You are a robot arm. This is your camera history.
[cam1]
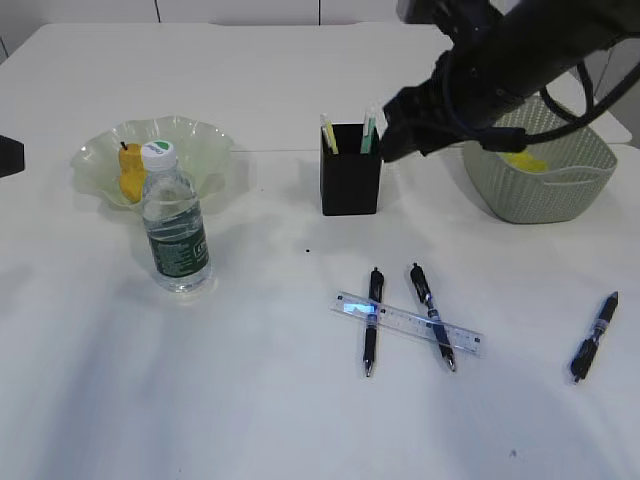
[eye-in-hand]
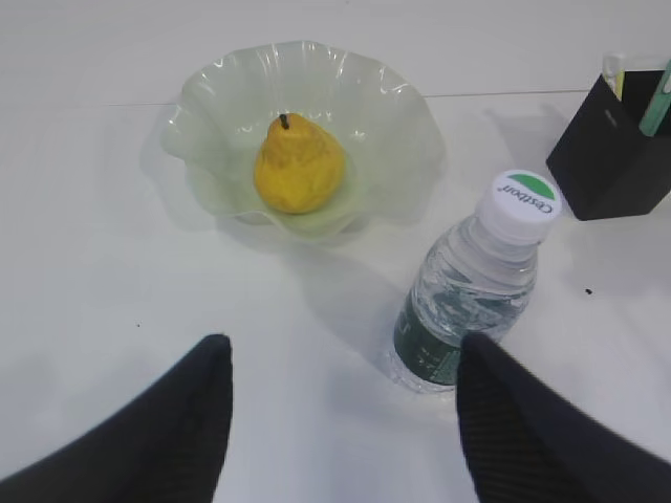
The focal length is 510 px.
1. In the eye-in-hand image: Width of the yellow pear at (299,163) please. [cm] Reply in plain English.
7.0 centimeters, roughly.
